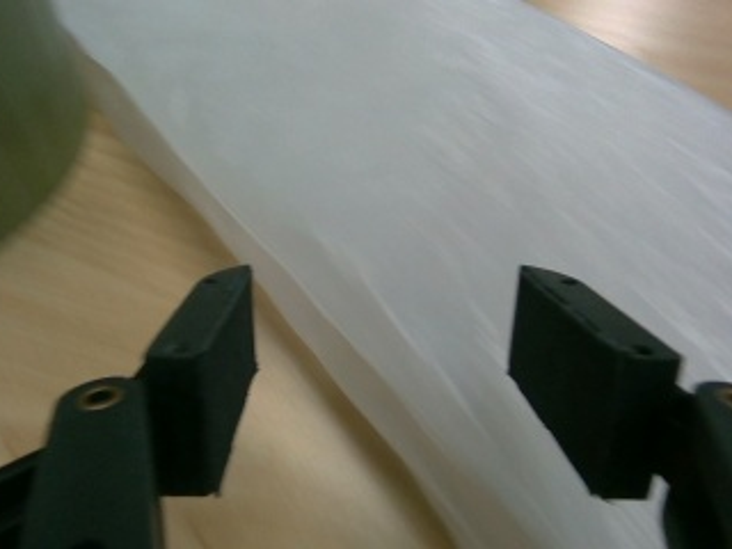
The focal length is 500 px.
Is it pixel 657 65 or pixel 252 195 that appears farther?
pixel 657 65

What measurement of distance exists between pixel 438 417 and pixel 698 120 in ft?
0.595

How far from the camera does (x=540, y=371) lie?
92 mm

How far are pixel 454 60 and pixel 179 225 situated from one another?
152 mm

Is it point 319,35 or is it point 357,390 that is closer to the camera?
point 357,390

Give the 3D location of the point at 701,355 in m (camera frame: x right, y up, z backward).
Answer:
(0.101, -0.025, -0.155)

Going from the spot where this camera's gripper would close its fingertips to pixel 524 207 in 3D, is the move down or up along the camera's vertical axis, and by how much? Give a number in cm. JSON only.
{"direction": "up", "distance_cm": 3.3}

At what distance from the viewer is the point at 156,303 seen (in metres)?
0.153

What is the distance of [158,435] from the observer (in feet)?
0.228

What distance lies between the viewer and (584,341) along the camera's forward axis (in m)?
0.080

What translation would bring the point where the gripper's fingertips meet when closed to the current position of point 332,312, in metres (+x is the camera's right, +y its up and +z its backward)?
(-0.013, -0.003, -0.043)

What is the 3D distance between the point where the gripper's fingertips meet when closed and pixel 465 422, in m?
0.049

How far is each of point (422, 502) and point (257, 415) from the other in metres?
0.049

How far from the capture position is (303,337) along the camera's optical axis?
15.0cm

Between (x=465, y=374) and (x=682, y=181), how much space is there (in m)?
0.124

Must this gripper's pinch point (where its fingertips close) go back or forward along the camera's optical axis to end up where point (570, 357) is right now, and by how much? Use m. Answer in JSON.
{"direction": "back", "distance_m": 0.029}

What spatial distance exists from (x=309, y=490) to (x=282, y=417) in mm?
21

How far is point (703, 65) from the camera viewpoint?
248 mm

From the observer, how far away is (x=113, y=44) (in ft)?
0.747

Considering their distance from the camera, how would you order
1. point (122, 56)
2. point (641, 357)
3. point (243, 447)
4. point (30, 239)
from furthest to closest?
point (122, 56) → point (30, 239) → point (243, 447) → point (641, 357)

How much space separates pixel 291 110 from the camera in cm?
21.0

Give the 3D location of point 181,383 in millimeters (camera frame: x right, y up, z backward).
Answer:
(-26, -15, -68)

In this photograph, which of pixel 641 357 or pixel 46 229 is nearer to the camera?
pixel 641 357

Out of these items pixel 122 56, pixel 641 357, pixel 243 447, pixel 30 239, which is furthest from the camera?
pixel 122 56

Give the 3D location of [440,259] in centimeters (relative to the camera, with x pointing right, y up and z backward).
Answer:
(2.5, 0.5, -17.0)

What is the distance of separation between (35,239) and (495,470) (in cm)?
16.5

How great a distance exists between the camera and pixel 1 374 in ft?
0.447
